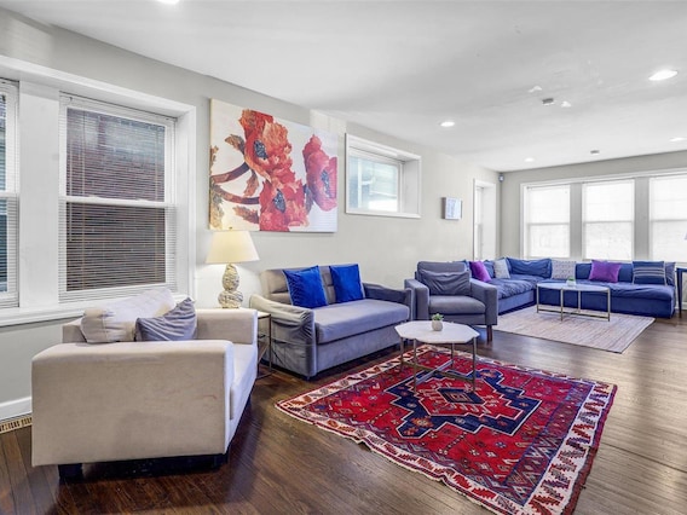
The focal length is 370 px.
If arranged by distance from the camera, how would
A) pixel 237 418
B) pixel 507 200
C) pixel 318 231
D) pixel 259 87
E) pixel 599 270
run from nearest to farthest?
pixel 237 418, pixel 259 87, pixel 318 231, pixel 599 270, pixel 507 200

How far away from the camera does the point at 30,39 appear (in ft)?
8.30

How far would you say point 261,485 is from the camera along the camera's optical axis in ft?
5.84

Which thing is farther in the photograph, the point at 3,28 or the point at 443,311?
the point at 443,311

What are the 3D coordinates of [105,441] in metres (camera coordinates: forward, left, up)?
(1.82, 1.13, -0.88)

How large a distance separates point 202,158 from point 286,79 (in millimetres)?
1035

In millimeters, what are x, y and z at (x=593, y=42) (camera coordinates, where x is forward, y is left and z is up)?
(2661, -1834, 1574)

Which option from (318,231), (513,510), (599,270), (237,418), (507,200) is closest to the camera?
(513,510)

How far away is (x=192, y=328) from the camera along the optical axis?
2372 millimetres

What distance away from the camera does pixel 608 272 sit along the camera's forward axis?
603 cm

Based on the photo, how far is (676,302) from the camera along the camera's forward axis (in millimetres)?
5769

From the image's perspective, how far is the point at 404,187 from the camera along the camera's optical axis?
5670 millimetres

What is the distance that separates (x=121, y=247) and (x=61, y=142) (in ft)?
2.80

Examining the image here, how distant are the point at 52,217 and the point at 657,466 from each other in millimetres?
3955

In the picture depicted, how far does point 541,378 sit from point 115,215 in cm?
370

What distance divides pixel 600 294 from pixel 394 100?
180 inches

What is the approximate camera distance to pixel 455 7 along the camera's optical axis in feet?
7.48

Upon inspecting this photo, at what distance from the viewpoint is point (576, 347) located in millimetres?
3870

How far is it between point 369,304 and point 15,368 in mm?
2790

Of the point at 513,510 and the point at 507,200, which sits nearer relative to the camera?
the point at 513,510

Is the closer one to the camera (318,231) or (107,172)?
(107,172)

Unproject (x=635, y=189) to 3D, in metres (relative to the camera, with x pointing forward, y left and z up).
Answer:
(6.19, -5.01, 1.17)

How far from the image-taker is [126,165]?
10.2 ft
